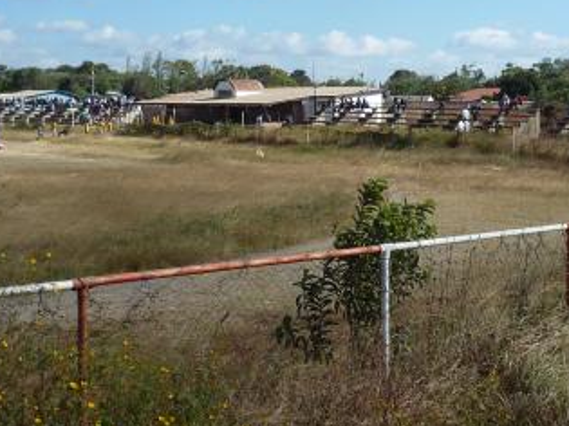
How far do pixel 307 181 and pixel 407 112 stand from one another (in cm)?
3738

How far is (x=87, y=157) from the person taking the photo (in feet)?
182

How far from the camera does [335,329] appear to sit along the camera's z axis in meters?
7.74

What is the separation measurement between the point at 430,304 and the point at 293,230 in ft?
43.7

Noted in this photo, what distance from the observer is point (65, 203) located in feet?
86.1

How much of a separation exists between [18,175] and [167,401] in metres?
32.3

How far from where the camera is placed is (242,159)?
160 ft

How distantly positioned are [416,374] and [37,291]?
2.52 m

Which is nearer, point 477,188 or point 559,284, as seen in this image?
point 559,284

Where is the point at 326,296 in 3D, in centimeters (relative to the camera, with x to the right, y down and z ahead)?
(32, 63, 789)

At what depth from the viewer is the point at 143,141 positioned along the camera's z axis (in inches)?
2775

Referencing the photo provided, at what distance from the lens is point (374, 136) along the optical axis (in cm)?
5463

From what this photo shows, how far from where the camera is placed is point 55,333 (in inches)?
237

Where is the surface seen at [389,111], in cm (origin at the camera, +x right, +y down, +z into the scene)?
(718, -699, 7070)

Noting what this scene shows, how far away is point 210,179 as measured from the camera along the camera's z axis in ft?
111

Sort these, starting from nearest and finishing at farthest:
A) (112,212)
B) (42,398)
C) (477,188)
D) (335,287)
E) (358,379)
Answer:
(42,398) < (358,379) < (335,287) < (112,212) < (477,188)

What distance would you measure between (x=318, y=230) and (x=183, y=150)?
1451 inches

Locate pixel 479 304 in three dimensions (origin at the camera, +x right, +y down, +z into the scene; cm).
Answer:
(150, 70, 798)

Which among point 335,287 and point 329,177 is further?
point 329,177

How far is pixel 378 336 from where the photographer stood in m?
7.24

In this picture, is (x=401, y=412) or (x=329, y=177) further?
(x=329, y=177)

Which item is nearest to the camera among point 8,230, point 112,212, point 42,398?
point 42,398

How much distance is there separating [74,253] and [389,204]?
921 cm
